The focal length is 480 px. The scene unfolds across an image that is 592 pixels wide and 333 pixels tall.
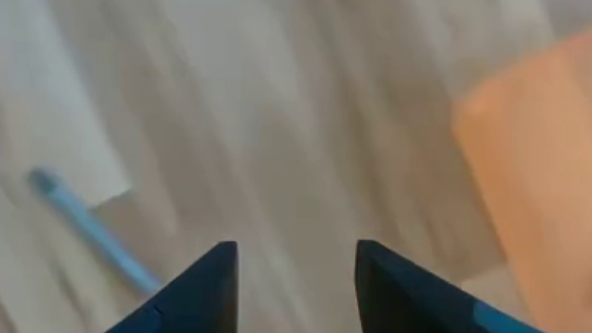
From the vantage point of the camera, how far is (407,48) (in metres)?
0.243

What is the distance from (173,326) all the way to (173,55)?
0.631ft

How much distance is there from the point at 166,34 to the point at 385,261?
183 millimetres

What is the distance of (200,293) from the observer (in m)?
0.075

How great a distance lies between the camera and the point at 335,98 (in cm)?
24.2

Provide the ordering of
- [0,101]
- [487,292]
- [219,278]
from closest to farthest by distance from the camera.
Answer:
[219,278]
[0,101]
[487,292]

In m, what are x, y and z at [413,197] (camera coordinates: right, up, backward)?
(0.058, -0.016, -0.246)

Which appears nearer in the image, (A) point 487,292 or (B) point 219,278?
(B) point 219,278

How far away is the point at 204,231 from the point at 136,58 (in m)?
0.093

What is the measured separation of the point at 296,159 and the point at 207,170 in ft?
0.147

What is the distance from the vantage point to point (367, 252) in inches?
3.97

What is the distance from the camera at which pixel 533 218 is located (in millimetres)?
251

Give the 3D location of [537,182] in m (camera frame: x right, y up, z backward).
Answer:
(0.121, -0.008, -0.250)

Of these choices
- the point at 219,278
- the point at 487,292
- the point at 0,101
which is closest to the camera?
the point at 219,278

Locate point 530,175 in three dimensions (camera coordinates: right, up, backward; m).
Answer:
(0.117, -0.005, -0.250)

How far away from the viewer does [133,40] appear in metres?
0.234

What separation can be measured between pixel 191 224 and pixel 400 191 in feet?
0.349

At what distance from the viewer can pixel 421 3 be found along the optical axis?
24.3 cm

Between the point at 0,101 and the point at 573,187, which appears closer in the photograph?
the point at 0,101

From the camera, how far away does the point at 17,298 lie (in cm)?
23.4

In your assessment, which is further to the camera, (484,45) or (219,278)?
(484,45)

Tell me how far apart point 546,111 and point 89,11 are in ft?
0.764

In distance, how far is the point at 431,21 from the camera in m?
0.244
